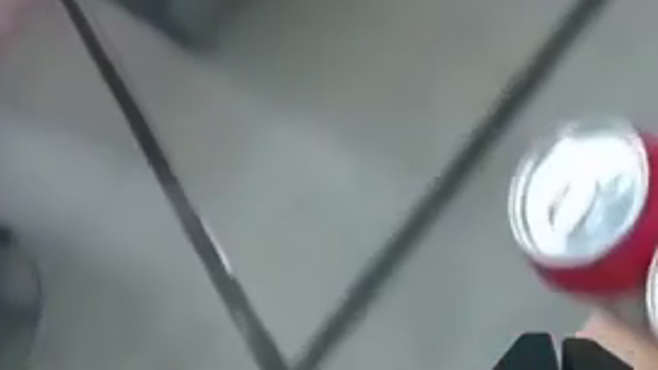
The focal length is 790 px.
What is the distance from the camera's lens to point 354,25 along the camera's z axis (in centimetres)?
239.1

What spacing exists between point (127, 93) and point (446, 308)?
77.84 inches

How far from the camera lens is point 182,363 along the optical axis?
2.318 meters

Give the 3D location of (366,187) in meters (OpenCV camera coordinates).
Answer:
(0.105, 0.008, 2.071)

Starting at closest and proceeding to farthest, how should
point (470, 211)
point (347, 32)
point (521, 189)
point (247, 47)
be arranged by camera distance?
point (521, 189) < point (470, 211) < point (347, 32) < point (247, 47)

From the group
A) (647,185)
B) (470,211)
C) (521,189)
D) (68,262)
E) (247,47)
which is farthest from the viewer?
(68,262)

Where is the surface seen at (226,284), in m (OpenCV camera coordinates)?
(-0.281, 0.287, 2.330)

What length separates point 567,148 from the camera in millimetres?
270

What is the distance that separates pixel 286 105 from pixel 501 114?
0.837 meters

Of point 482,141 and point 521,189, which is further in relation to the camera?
point 482,141

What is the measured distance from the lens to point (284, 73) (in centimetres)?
255.1

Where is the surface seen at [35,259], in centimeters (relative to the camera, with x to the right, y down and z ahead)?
(-109.0, 29.3, 323.2)

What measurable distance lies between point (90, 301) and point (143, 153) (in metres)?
0.544

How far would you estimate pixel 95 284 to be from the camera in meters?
2.846

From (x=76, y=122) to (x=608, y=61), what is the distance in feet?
7.971

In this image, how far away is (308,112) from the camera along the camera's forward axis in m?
2.386

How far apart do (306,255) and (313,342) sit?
10.09 inches

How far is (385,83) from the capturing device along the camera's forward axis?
2.182 m

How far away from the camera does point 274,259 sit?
2225 millimetres

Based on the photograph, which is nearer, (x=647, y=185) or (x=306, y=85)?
(x=647, y=185)

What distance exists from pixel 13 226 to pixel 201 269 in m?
1.388

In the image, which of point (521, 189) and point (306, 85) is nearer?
point (521, 189)

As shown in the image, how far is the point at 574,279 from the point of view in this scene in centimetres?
25.0
